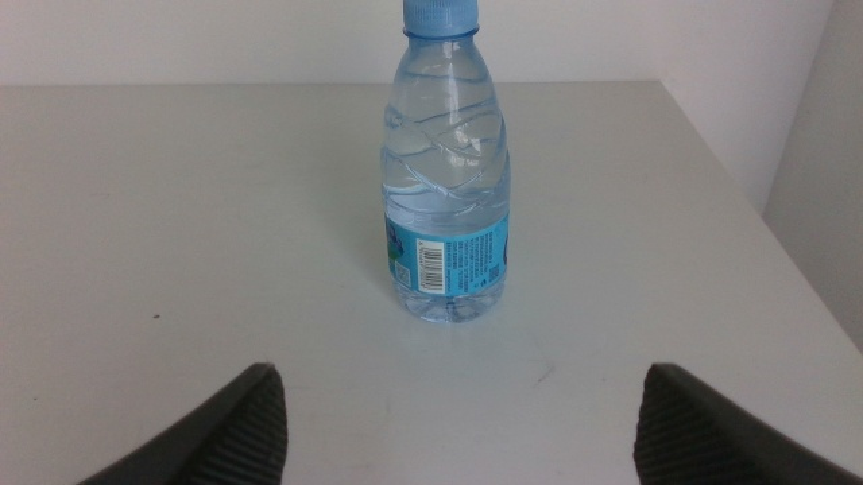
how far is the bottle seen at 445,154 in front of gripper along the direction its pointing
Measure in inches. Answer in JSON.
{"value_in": 6.5}
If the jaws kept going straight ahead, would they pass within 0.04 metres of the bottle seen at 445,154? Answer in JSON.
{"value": true}
